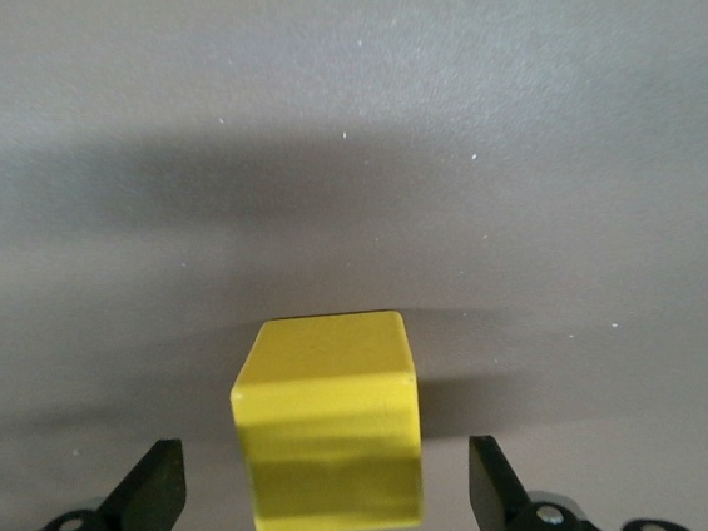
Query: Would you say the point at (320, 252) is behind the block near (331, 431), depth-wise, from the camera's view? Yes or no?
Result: Yes.
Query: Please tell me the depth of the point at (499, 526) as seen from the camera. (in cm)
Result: 11.5 cm.
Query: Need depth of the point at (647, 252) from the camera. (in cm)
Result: 16.9 cm.
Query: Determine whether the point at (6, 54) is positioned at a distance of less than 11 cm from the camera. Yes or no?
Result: No.
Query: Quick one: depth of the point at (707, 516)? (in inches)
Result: 7.8 in.
